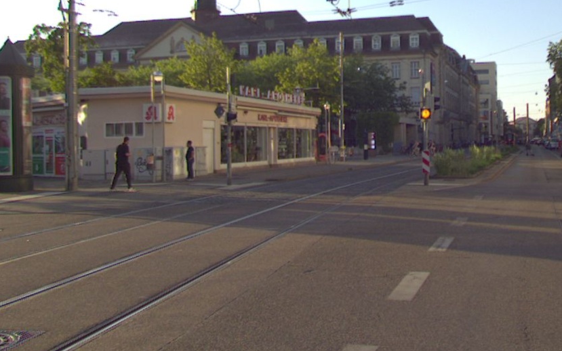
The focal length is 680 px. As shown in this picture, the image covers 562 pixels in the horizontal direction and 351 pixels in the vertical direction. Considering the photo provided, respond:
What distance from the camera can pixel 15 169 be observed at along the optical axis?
2514cm

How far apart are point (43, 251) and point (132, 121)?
20.6 meters

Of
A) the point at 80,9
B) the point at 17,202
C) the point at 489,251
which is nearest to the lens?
the point at 489,251

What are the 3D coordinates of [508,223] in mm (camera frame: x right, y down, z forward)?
(4539, 938, 13112)

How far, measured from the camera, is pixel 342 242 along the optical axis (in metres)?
10.7

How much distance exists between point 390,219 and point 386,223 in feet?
2.97

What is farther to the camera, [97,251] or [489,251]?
[97,251]

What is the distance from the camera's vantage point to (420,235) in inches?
449

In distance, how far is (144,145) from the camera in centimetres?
3067

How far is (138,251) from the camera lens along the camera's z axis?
10.4 meters

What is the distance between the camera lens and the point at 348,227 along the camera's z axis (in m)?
12.9

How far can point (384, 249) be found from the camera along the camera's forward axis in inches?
392

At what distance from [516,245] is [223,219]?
272 inches

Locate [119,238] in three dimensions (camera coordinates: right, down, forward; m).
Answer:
(-2.69, 1.03, 11.93)

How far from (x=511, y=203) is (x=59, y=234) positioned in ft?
37.9

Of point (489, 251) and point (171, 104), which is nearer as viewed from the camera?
point (489, 251)

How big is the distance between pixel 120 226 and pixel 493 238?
290 inches

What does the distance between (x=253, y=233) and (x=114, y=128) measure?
2047cm

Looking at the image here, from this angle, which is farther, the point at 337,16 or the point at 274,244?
the point at 337,16

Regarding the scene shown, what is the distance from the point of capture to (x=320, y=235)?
11.4 meters

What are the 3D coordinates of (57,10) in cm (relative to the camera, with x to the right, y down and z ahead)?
(-770, -562, 2430)

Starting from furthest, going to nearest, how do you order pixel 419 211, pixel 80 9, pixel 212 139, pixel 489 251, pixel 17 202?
pixel 212 139 > pixel 80 9 > pixel 17 202 > pixel 419 211 > pixel 489 251

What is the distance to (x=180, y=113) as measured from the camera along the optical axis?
105 ft
